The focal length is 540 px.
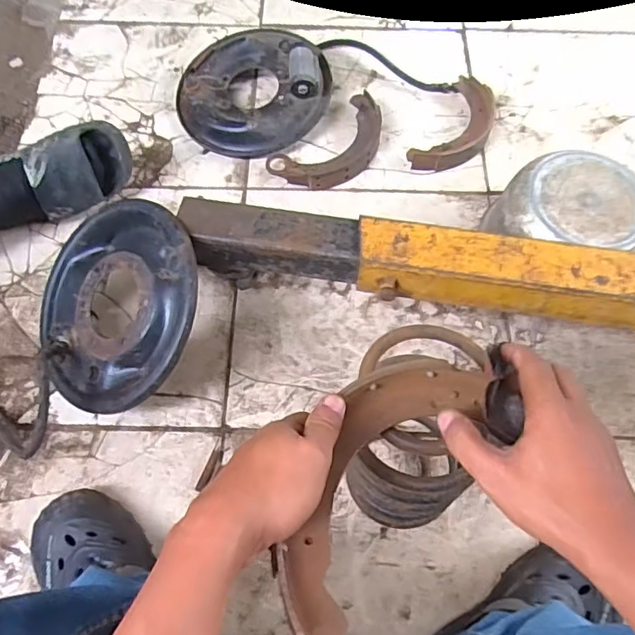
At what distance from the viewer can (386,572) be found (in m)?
0.643

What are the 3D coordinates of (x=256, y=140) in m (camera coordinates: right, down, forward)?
(-0.102, -0.296, 0.893)

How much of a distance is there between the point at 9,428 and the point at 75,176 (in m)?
0.366

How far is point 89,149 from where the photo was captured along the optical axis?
0.773 m

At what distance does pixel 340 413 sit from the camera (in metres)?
0.370

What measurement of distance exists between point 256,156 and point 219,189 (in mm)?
86

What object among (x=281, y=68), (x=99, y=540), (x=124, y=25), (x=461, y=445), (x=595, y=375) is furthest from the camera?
(x=124, y=25)

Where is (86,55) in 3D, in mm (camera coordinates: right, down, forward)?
(-427, -483, 988)

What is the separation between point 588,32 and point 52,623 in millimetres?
1241

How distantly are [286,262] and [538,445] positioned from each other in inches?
16.53

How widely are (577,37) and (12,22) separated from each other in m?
1.080

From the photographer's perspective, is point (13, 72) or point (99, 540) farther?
point (13, 72)

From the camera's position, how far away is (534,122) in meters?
0.936

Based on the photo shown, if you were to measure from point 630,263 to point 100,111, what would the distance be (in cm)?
86.9

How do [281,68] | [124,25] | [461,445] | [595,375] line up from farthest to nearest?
[124,25], [281,68], [595,375], [461,445]

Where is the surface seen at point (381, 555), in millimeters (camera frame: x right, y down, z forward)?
(78, 290, 651)

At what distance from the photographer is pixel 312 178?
2.825ft

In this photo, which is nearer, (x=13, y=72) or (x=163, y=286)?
(x=163, y=286)

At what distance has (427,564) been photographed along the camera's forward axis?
648 millimetres

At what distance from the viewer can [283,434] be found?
34.0cm

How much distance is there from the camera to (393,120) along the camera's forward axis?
0.939 m

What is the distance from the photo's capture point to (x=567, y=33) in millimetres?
1046
